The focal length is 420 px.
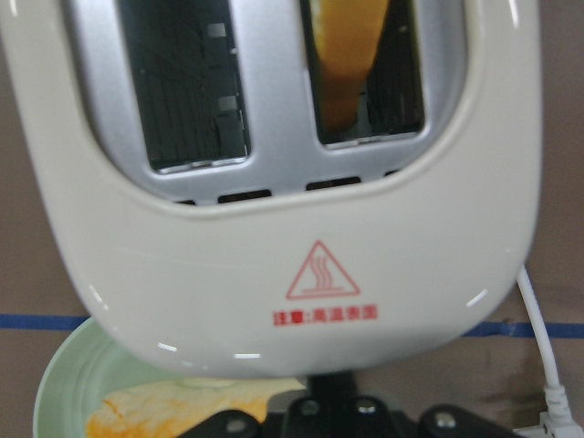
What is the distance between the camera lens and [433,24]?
9.5 cm

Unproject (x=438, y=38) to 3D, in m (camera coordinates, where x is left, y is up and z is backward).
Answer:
(-0.032, 0.041, -0.095)

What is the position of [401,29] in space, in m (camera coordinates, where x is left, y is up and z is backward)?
(-0.026, 0.046, -0.103)

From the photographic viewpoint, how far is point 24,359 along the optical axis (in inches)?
10.89

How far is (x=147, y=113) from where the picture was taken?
0.351 ft

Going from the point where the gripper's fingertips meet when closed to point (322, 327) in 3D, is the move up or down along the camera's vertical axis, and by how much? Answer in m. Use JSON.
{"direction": "up", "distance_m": 0.032}

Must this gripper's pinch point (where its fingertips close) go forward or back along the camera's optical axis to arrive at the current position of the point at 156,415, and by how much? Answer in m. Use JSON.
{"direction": "forward", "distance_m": 0.076}

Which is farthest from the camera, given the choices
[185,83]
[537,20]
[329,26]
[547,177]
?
[547,177]

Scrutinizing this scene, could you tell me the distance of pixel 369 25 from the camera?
0.08 metres

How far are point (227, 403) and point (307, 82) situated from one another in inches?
7.78

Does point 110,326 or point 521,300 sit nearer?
point 110,326

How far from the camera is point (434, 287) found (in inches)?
3.97

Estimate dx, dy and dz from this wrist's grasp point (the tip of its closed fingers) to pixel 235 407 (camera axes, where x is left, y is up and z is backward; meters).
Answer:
(0.044, -0.047, -0.076)

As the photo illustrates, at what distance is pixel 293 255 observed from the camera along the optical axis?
100 mm

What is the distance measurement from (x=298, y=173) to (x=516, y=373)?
24.4cm

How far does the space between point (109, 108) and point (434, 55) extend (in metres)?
0.08

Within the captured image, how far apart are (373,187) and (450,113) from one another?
0.079 ft

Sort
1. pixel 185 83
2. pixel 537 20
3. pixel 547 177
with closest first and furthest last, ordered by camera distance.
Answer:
pixel 537 20 < pixel 185 83 < pixel 547 177

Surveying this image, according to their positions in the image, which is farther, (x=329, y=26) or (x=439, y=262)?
(x=439, y=262)

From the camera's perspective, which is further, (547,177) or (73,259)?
(547,177)

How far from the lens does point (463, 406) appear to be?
273 mm

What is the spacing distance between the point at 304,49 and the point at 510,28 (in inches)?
1.79

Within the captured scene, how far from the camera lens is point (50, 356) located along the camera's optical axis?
276mm

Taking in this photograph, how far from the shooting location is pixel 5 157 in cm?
25.9

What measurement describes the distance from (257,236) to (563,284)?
0.784 ft

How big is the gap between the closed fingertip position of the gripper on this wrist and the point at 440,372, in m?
0.14

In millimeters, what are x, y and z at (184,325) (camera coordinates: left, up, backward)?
(27, -26, -104)
